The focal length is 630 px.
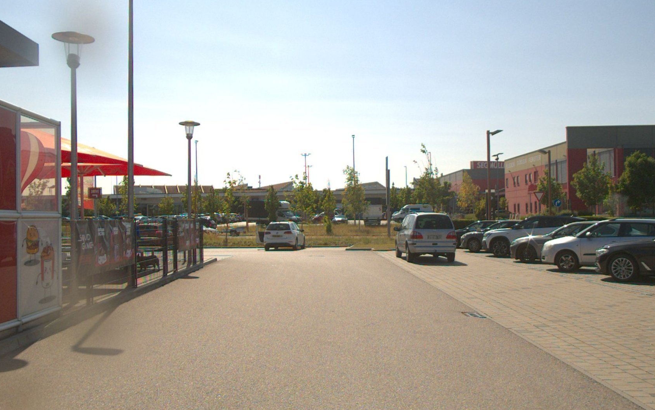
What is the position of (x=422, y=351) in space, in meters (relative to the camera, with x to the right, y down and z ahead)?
(1.10, 1.61, 7.29)

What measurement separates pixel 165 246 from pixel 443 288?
20.9 feet

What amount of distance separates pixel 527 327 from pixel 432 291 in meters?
4.25

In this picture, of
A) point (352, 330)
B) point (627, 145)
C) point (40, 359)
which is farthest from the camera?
point (627, 145)

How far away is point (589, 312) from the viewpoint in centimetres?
1054

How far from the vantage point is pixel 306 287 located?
1356 centimetres

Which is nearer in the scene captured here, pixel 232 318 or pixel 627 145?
pixel 232 318

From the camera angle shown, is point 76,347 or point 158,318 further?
point 158,318

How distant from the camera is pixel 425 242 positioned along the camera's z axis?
22.5 m

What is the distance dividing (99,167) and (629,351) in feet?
45.3

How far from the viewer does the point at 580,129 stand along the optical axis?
79051 mm

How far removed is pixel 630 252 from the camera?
1566 centimetres

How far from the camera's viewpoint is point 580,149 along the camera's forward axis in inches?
3110

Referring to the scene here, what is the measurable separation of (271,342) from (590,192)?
226 feet

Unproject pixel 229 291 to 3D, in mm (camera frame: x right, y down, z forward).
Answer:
(-1953, 1647, 12492)

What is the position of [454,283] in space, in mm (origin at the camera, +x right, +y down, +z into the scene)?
(3034, 1794, 15071)

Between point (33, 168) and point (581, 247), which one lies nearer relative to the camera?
point (33, 168)

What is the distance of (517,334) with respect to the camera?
340 inches

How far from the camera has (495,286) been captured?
14.3 metres

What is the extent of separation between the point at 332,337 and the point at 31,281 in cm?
373

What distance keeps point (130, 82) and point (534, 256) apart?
51.1 ft

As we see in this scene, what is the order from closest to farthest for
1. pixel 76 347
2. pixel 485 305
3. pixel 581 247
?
pixel 76 347 → pixel 485 305 → pixel 581 247

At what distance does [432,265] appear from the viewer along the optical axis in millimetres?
20949
